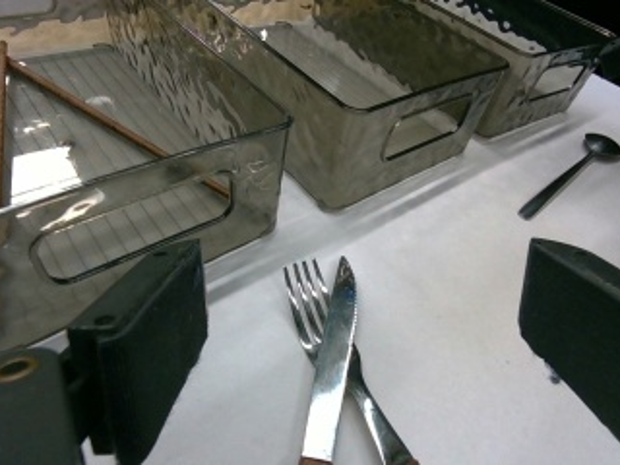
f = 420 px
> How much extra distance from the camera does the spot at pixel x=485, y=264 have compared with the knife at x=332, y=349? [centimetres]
Close to 5.9 centimeters.
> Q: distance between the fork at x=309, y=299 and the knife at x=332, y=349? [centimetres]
3.3 centimeters or so.
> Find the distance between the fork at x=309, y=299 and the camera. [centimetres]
It's about 22.4 centimeters away.
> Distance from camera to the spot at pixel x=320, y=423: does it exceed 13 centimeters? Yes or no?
yes
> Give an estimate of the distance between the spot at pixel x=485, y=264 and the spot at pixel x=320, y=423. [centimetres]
Straight line: 14.7 centimeters.
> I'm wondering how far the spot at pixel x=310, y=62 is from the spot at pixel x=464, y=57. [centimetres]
Roughly 15.2 centimeters.
